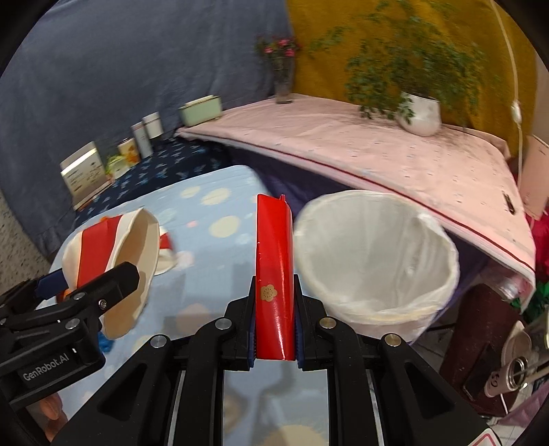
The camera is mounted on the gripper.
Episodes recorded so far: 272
Q1. How far do you reckon the point at (373, 260) is from the flattened red box at (274, 270) (inches)? Roughly is fine. Number only.
A1. 16

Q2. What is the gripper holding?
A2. It is holding a flat red object between its fingers.

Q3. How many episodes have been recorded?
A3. 272 episodes

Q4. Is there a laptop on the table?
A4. No, there is no laptop on the table.

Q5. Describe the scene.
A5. A black gripper is in front of a light blue table with pale spots, next to a large round white container. Behind them is a pink-covered ledge with a leafy plant in a white pot. Dark grey and yellow fabric hangs in the background.

Q6. From the camera, how far is the pink-covered ledge at (377, 151) (inches)? Roughly is fine. Number only.
A6. 18

Q7. closer to camera: the point at (373, 260) or the flattened red box at (274, 270)?
A7. flattened red box

Q8. Tell which is farther away: the spot at pixel (112, 157) or the potted plant at (418, 113).
A8. spot at pixel (112, 157)

